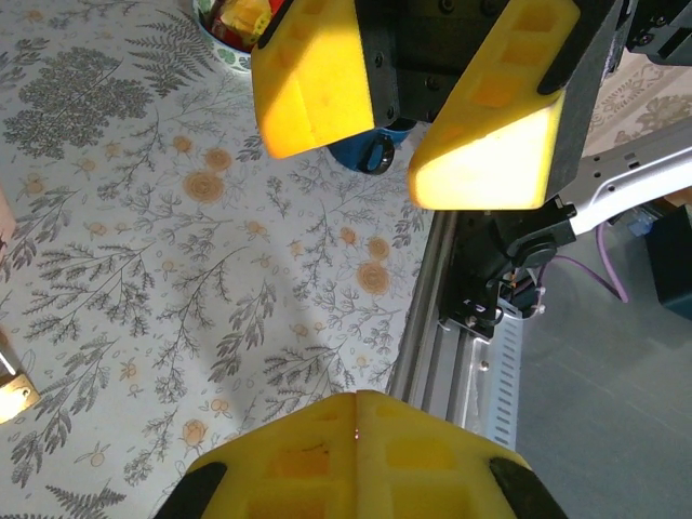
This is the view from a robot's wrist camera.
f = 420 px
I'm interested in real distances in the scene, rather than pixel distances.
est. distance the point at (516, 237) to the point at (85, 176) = 41.8 cm
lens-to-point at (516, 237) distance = 42.7 cm
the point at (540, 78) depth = 9.9 cm
